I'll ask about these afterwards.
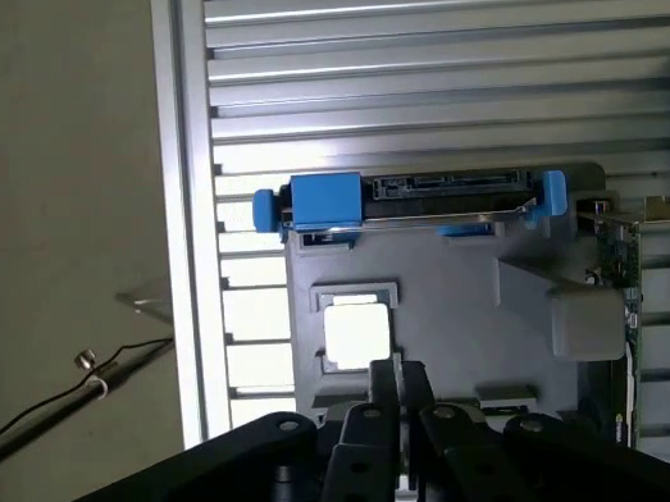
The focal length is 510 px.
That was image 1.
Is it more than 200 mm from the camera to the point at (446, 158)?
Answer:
yes
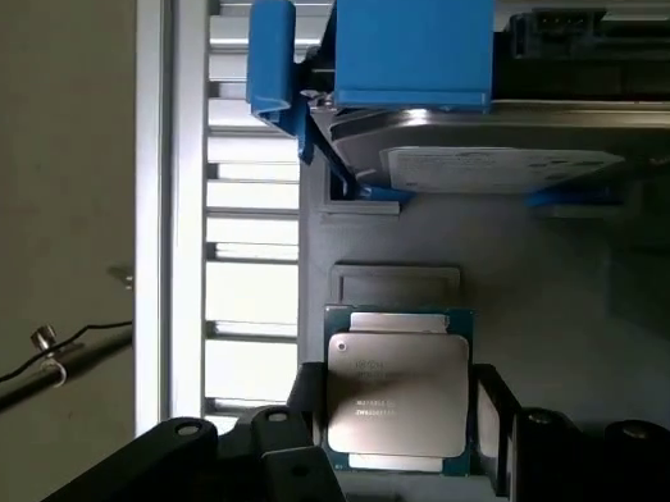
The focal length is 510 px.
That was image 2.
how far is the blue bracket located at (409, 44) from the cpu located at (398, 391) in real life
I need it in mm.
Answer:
A string stretched from the cpu located at (398, 391) to the blue bracket located at (409, 44) would measure 94 mm.
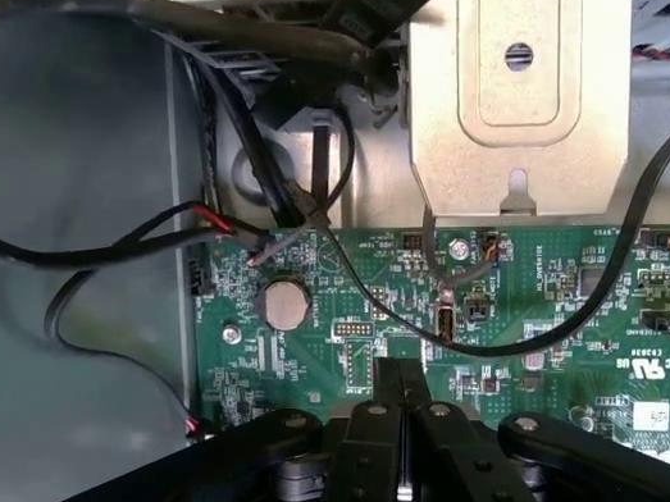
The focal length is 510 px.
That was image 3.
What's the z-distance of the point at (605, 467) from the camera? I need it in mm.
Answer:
The distance between the lens and the point at (605, 467) is 87 mm.
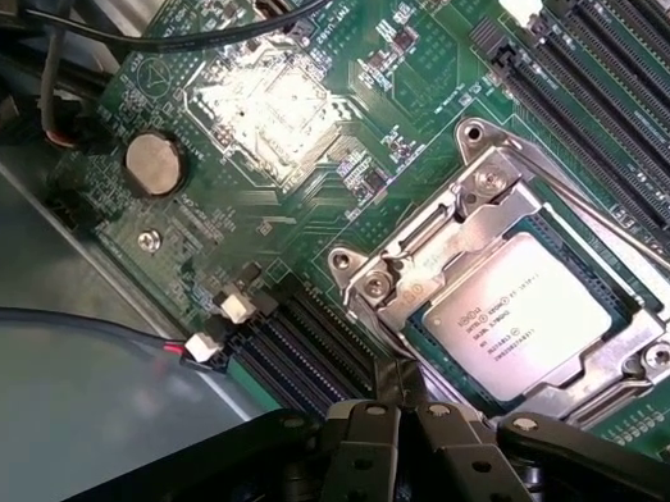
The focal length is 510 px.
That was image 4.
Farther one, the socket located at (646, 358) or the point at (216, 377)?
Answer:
In this photo, of the socket located at (646, 358) and the point at (216, 377), the more distant one is the point at (216, 377).
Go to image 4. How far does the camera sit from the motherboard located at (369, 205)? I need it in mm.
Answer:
The estimated depth of the motherboard located at (369, 205) from the camera is 157 mm.
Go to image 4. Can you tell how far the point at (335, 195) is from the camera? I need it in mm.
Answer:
The depth of the point at (335, 195) is 159 mm.
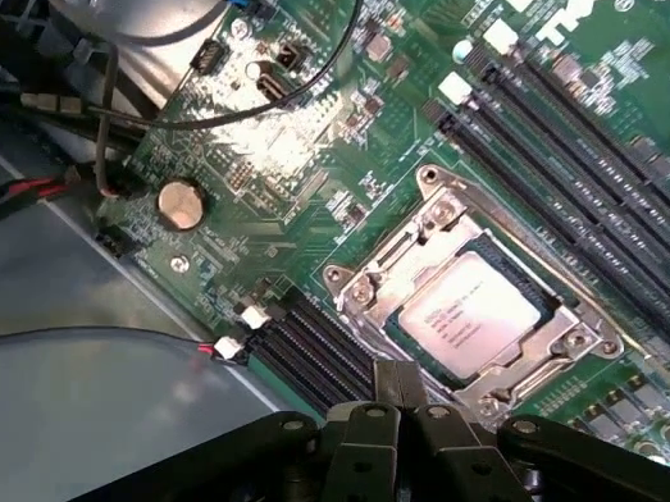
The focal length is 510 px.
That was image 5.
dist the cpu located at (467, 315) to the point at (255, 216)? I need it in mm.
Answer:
The vector from the cpu located at (467, 315) to the point at (255, 216) has a length of 94 mm.
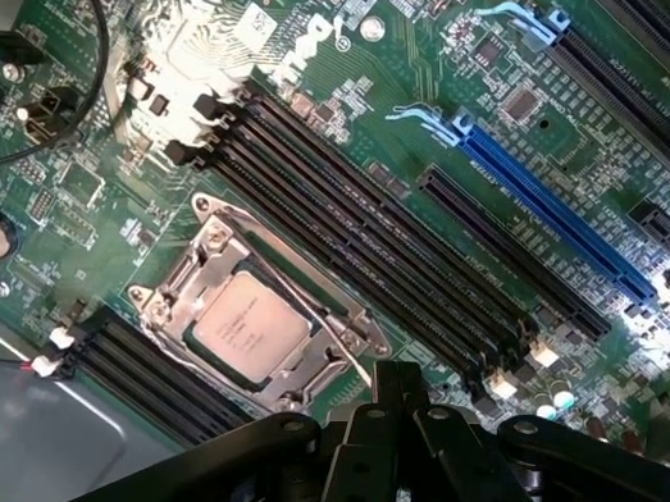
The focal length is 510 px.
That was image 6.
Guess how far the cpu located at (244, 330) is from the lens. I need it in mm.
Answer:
The estimated depth of the cpu located at (244, 330) from the camera is 214 mm.
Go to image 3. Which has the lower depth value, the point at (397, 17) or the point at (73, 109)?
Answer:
When the point at (397, 17) and the point at (73, 109) are compared by distance to the camera, the closer is the point at (397, 17).
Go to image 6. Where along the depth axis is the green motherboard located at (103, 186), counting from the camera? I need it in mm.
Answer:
From where the picture was taken, the green motherboard located at (103, 186) is about 212 mm away.
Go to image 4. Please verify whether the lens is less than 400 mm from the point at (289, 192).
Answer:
yes
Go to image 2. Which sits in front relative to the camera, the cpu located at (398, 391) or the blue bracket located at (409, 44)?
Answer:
Looking at the cpu located at (398, 391) and the blue bracket located at (409, 44), the camera sits closer to the blue bracket.
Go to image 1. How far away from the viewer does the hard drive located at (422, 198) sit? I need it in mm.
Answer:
Looking through the camera, the hard drive located at (422, 198) is about 188 mm away.
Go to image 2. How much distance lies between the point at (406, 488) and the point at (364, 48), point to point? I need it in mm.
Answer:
The point at (406, 488) and the point at (364, 48) sit about 219 mm from each other.
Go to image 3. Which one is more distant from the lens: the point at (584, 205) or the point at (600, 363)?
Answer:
Of the two, the point at (584, 205) and the point at (600, 363), the farther is the point at (600, 363).
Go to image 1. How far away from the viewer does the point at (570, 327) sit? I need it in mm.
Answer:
The range from the camera to the point at (570, 327) is 198 mm.
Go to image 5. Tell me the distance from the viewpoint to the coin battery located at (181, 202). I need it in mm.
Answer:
From the lens, the coin battery located at (181, 202) is about 211 mm away.
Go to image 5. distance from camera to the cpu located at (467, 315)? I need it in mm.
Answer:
Along the camera's viewing axis, the cpu located at (467, 315) is 190 mm out.
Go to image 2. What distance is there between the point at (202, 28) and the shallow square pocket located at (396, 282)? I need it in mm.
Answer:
The distance separating the point at (202, 28) and the shallow square pocket located at (396, 282) is roughly 154 mm.
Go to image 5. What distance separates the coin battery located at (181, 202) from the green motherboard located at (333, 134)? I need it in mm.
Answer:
The real-world distance between the coin battery located at (181, 202) and the green motherboard located at (333, 134) is approximately 70 mm.
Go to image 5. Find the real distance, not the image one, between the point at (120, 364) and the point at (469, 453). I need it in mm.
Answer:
Measured point to point, the point at (120, 364) and the point at (469, 453) are 147 mm apart.
